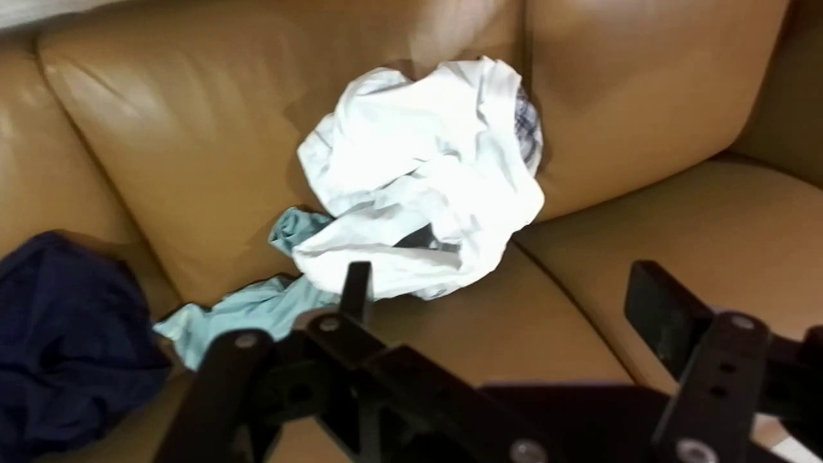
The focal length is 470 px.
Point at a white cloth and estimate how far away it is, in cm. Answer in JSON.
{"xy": [409, 156], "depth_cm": 56.3}
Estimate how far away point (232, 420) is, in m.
0.084
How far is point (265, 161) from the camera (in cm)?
59.6
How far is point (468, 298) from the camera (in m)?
0.781
